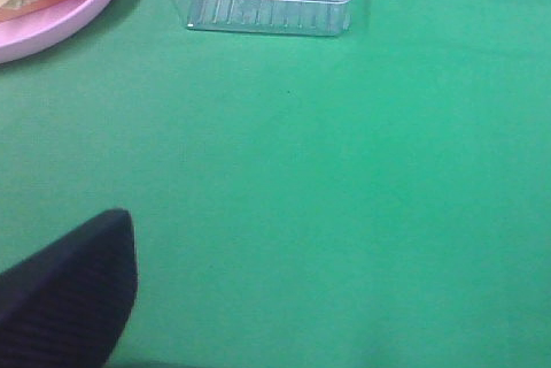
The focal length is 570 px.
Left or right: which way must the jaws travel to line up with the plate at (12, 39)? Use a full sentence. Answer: To bring the tool in line with the plate at (12, 39), nudge it left.
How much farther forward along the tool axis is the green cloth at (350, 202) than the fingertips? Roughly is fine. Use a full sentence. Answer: In the pointing direction, the distance still to close between the jaws and the green cloth at (350, 202) is 21 cm.
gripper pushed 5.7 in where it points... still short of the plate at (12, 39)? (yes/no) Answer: yes
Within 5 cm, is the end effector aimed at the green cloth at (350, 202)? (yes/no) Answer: no
